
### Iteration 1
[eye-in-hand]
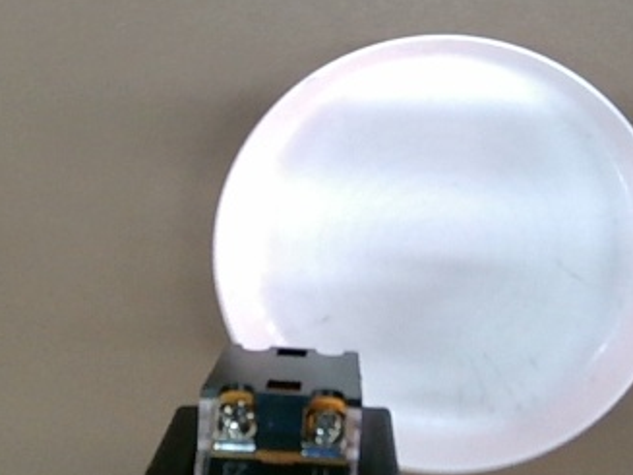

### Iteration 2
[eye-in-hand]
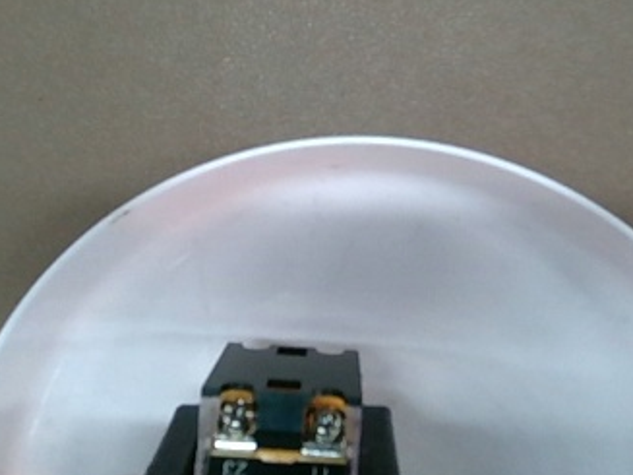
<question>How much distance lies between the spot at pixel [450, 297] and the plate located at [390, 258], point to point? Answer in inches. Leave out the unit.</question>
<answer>0.6</answer>
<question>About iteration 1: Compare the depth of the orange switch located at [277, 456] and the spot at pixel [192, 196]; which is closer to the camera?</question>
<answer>orange switch located at [277, 456]</answer>
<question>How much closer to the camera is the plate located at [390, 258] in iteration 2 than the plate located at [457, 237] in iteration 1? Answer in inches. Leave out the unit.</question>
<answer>5.7</answer>
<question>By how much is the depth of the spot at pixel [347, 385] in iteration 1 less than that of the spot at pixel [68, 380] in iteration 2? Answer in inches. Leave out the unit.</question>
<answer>1.4</answer>
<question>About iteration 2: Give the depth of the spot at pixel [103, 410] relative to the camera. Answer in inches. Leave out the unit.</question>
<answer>7.1</answer>
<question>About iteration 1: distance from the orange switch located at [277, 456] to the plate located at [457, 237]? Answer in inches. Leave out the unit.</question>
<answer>7.8</answer>
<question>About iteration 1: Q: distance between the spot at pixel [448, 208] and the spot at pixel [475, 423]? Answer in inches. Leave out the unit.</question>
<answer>3.8</answer>
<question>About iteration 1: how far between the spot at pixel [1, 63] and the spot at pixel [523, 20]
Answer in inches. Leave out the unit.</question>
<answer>8.8</answer>
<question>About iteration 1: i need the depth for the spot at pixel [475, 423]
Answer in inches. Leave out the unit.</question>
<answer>13.1</answer>
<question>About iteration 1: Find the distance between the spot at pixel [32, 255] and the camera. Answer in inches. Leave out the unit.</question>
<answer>13.8</answer>
